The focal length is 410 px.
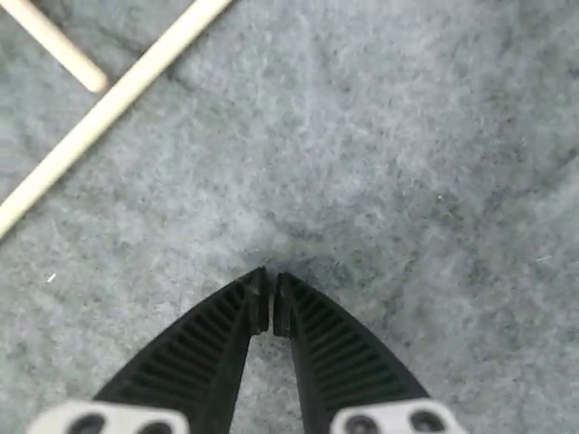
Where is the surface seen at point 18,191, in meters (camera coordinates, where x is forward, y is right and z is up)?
(0.107, -0.073, 0.007)

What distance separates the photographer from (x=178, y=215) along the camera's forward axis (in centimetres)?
11.6

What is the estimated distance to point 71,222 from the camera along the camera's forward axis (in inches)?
4.49

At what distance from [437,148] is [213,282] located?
76 millimetres

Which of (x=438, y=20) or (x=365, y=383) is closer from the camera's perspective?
(x=365, y=383)

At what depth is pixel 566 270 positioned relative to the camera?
0.413 feet

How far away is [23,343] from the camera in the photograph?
4.72 inches

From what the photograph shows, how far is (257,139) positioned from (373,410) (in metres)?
0.073

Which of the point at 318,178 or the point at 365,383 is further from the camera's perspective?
the point at 318,178

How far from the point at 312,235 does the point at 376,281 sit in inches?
0.95

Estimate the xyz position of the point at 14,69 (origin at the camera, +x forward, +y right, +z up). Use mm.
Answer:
(105, -73, 38)

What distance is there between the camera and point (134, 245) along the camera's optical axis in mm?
116

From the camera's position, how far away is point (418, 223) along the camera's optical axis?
0.396 feet

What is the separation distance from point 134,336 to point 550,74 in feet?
0.467

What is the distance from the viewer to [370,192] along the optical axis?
0.388ft

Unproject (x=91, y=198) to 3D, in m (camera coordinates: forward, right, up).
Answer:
(0.113, -0.057, 0.005)

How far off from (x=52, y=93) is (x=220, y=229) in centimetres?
5.6

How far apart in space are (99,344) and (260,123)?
80mm

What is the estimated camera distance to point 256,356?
0.123 meters

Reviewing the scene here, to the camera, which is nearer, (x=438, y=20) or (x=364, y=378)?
(x=364, y=378)

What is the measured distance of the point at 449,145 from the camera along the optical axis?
0.118 metres
